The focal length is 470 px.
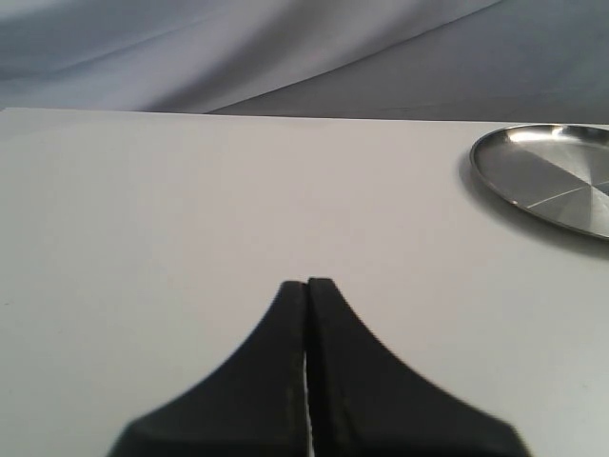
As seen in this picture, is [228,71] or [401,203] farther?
[228,71]

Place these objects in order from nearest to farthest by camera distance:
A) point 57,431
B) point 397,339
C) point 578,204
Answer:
1. point 57,431
2. point 397,339
3. point 578,204

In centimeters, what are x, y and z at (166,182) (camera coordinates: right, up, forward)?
(-14.7, 2.7, 50.7)

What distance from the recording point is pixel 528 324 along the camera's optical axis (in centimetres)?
33.6

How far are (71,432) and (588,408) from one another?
12.01 inches

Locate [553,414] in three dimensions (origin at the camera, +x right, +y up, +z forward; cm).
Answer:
(14.8, -12.3, 28.0)

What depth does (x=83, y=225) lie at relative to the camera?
440 mm

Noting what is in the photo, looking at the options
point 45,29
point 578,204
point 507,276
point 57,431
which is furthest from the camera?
point 45,29

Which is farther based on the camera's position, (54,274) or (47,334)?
(54,274)

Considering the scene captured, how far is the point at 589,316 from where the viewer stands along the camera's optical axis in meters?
0.342

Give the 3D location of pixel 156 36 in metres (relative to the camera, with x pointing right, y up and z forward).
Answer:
(-0.265, 0.309, 0.856)

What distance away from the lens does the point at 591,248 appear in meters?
0.401

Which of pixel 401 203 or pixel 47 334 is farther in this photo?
pixel 401 203

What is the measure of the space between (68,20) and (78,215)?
53.0 centimetres

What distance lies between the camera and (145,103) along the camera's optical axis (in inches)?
36.78

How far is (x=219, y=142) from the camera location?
1.941 ft

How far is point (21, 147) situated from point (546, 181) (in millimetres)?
603

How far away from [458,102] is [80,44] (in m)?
0.726

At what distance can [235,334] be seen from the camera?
32.8cm

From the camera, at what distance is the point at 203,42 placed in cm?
87.3

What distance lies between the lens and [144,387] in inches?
11.67

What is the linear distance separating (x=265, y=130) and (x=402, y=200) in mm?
230

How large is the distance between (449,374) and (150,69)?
79.0 cm
